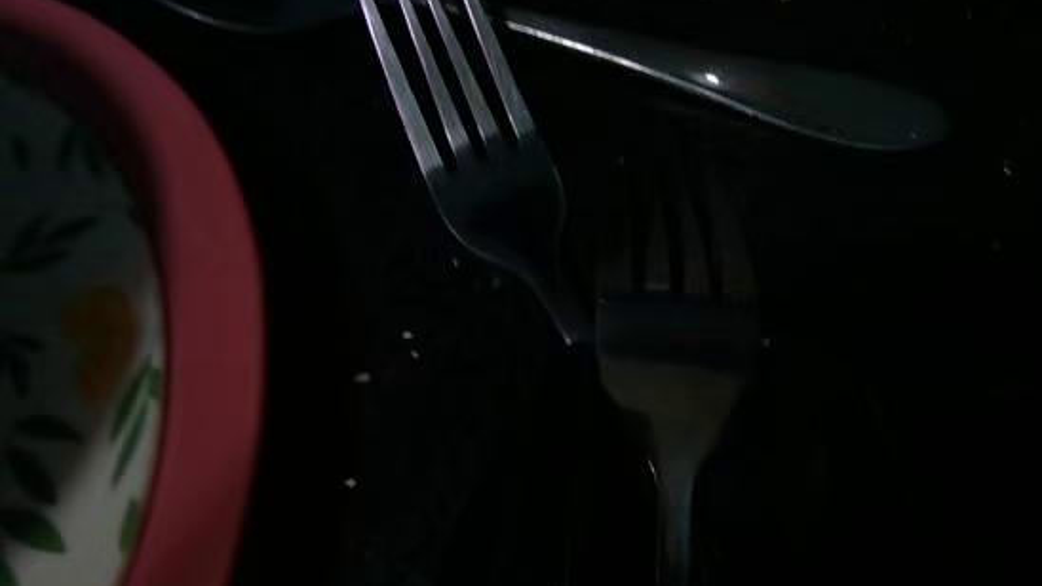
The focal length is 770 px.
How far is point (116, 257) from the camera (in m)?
0.124
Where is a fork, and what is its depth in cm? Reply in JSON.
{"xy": [501, 196], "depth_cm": 14.1}
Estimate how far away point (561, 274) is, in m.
0.133
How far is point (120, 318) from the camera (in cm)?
11.9
